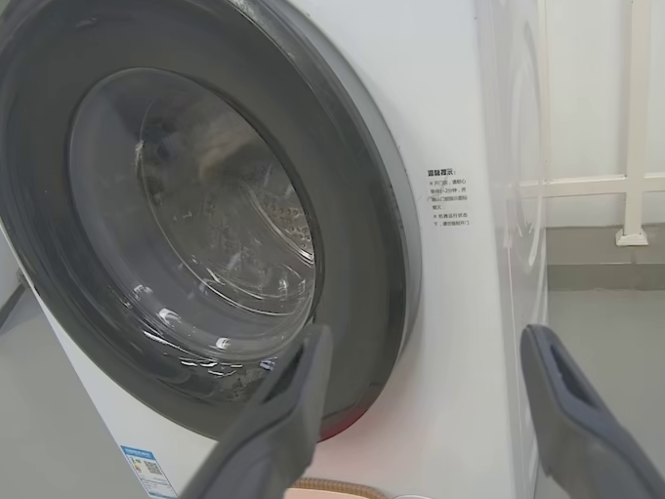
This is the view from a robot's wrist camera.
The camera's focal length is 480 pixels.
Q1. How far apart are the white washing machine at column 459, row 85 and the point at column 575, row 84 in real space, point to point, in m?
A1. 0.773 meters

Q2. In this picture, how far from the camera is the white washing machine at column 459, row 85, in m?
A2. 0.309 meters

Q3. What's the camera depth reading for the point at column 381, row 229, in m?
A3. 0.332 meters

